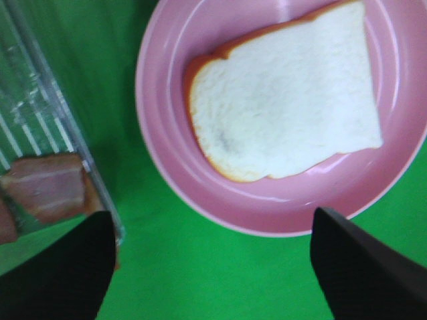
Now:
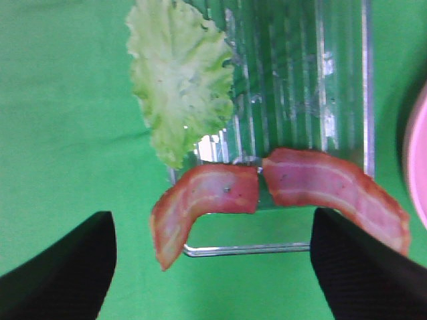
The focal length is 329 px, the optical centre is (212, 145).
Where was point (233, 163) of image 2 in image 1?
out of view
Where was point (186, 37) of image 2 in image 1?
out of view
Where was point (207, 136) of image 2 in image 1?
out of view
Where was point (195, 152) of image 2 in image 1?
out of view
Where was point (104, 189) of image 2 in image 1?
out of view
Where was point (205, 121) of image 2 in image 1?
out of view
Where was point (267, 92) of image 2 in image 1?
out of view
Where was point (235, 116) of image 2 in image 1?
out of view
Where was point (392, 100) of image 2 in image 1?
[129, 79]
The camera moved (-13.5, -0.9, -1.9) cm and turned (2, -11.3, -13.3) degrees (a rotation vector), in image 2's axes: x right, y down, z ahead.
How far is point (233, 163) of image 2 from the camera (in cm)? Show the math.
Match in image 1: out of view, so can't triangulate
Estimated depth: about 26.6 cm
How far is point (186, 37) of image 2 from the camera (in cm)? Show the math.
Match in image 1: out of view, so can't triangulate
Estimated depth: about 24.0 cm
